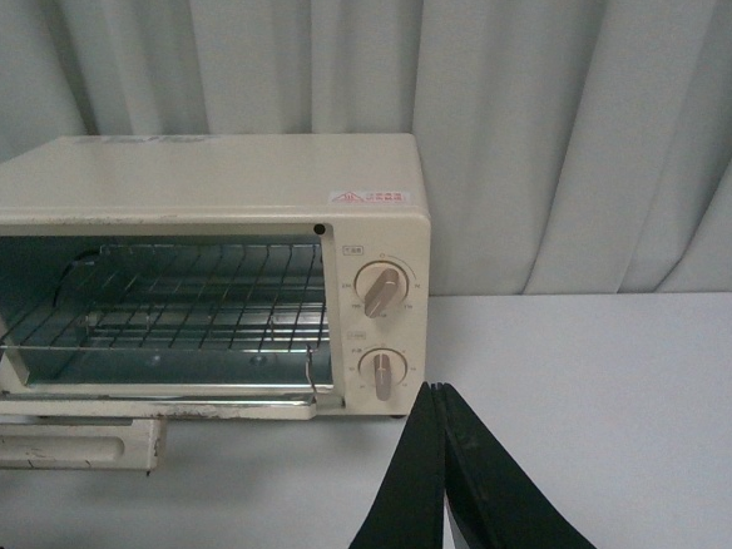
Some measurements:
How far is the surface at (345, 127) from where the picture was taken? 48.5 cm
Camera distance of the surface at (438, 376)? 48.2 cm
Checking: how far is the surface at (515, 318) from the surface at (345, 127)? 28.0 cm
